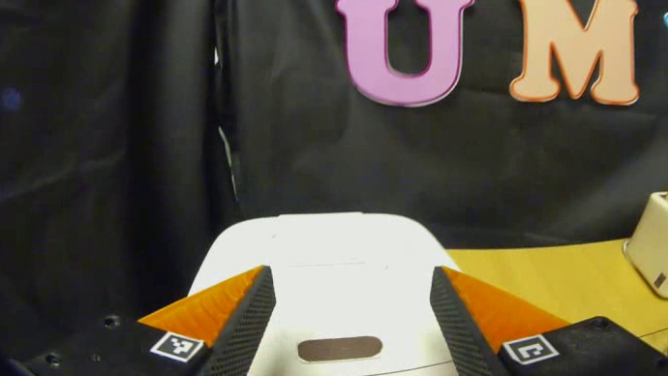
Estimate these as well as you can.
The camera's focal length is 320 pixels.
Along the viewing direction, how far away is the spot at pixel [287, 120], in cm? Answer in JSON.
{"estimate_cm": 68.4}
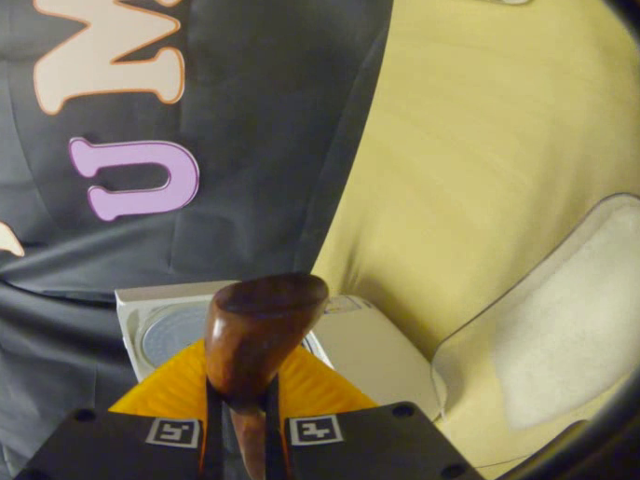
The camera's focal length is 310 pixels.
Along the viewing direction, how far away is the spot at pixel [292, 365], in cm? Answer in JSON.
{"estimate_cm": 11.4}
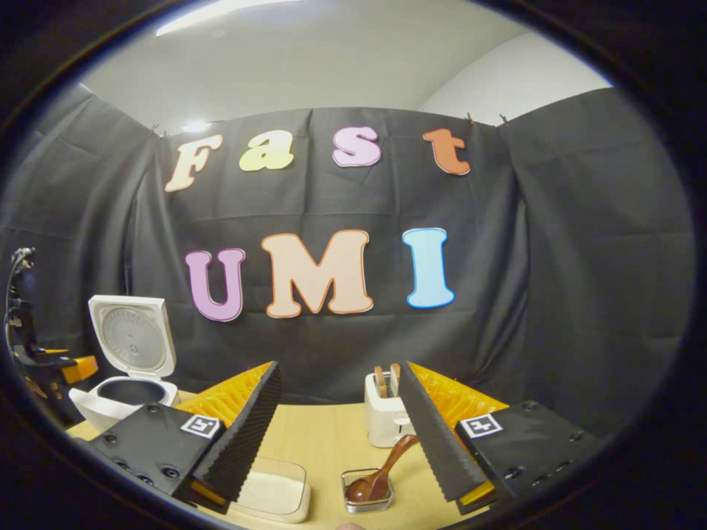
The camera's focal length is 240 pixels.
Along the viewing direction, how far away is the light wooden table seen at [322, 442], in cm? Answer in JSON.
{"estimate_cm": 43.6}
